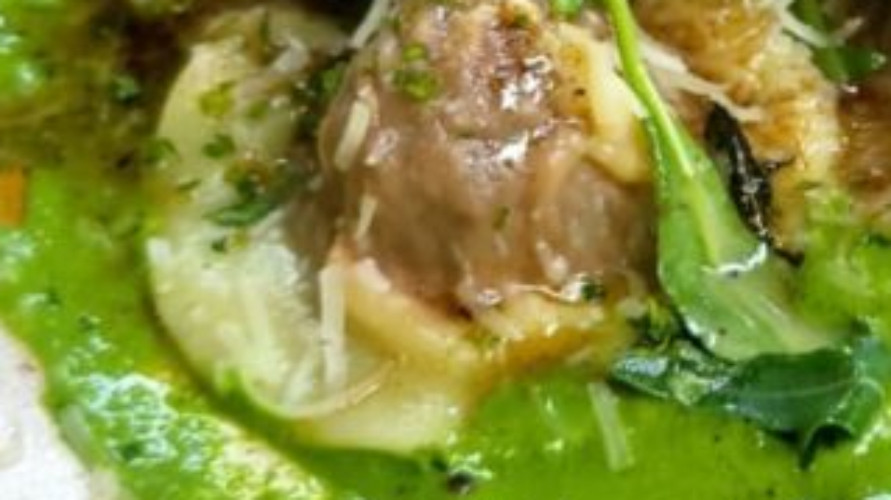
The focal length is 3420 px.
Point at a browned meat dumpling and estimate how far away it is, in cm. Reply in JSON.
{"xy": [484, 152], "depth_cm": 40.6}
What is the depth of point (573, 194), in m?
0.411
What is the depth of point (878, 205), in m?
0.424
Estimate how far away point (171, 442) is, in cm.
39.0
